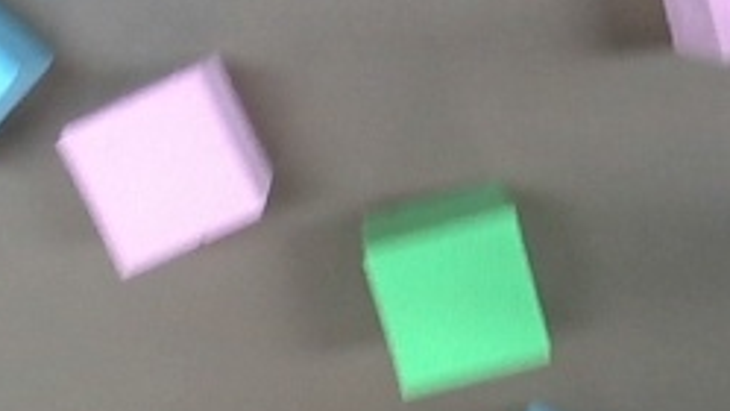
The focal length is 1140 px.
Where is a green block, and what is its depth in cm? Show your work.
Location: (444, 259)
Edges: (430, 197), (476, 379)
Size in the image = √((476 - 430)² + (379 - 197)²) = 188 px
Real size ≈ 7.7 cm
Depth = focal length · real size / size in the image = 1140 · 7.7 / 188 = 46.7 cm
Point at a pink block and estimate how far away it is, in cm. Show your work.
Location: (168, 165)
Edges: (135, 95), (203, 241)
Size in the image = √((203 - 135)² + (241 - 95)²) = 161 px
Real size ≈ 6.2 cm
Depth = focal length · real size / size in the image = 1140 · 6.2 / 161 = 43.9 cm
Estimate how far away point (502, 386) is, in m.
0.514
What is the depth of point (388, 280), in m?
0.443
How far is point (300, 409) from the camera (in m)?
0.518
